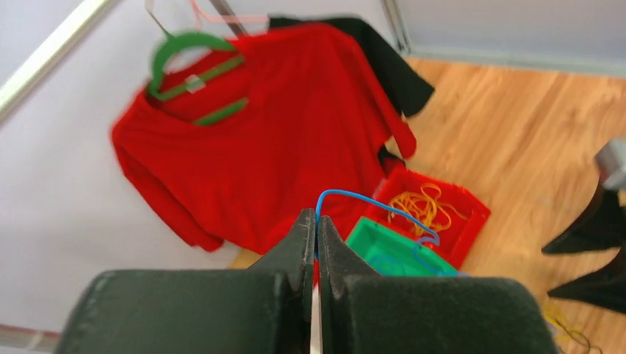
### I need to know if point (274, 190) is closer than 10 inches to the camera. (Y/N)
N.

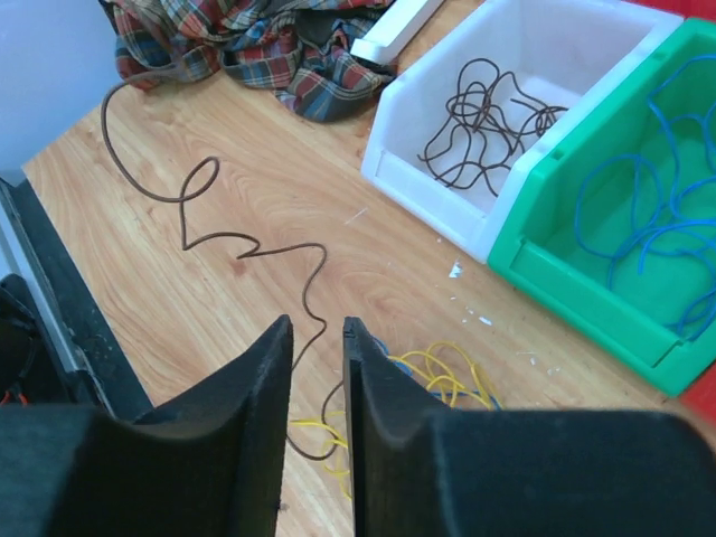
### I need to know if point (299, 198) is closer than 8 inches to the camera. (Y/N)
N.

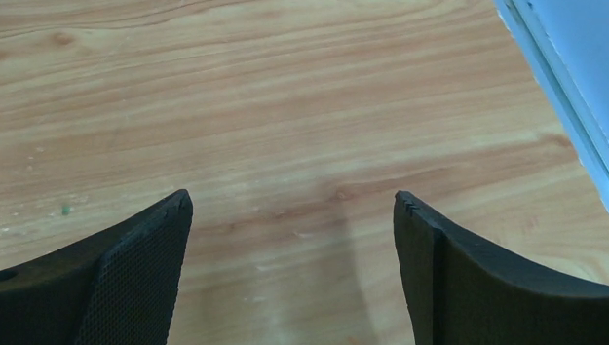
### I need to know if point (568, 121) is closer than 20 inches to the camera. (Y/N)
Y.

